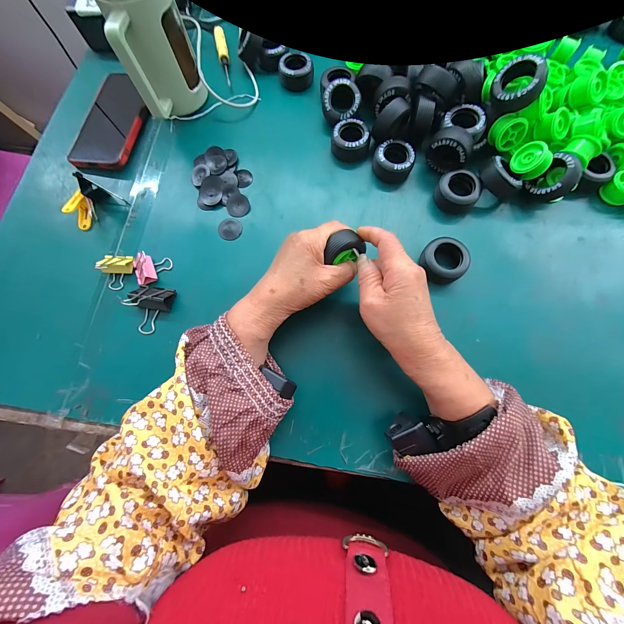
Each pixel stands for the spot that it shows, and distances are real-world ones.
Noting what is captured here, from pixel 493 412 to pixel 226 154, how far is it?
0.40 meters

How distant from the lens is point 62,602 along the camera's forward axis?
135 millimetres

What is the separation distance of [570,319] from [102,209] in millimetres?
560

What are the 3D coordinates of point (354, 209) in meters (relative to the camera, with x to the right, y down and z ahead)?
(0.053, -0.126, 0.334)

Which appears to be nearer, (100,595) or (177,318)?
(100,595)

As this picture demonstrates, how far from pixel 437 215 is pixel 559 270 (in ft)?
0.48

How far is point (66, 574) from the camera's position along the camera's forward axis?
147 mm

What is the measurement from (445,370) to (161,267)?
316 millimetres

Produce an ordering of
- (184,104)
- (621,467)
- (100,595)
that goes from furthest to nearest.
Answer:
1. (184,104)
2. (621,467)
3. (100,595)

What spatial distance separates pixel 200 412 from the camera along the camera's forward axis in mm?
212

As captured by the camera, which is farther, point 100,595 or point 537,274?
point 537,274

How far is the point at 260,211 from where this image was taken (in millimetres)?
336

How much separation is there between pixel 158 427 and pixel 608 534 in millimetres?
308

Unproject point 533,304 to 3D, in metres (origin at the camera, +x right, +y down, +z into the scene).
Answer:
(0.240, -0.009, 0.294)

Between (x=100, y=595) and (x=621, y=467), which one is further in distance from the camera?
(x=621, y=467)

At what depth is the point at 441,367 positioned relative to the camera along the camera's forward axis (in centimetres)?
21.1

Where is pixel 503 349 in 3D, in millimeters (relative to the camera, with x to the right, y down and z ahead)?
(202, 39, 286)

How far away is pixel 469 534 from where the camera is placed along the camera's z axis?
21.5 centimetres

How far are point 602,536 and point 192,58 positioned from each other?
1.965 ft

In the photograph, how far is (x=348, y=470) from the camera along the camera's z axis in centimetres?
25.4

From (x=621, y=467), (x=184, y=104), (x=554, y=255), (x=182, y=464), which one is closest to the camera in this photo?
(x=182, y=464)

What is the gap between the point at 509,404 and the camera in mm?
203

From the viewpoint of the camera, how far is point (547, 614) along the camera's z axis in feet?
0.52
